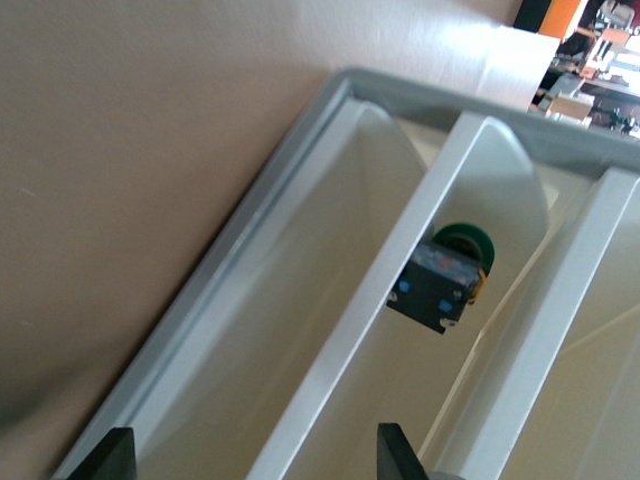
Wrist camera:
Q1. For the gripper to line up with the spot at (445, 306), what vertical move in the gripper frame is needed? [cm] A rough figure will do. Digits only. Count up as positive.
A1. 4

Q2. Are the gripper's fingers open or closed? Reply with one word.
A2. Open

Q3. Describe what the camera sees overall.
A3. A pale bin split into long compartments by upright dividers sits against a brownish surface. One compartment holds a small dark block-like part with blue spots and a round green end. Two dark gripper fingertips show at the bottom, and a cluttered room is visible in the top right corner.

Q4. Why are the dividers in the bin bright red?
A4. They aren't red; they're whitish.

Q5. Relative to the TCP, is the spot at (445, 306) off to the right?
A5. yep

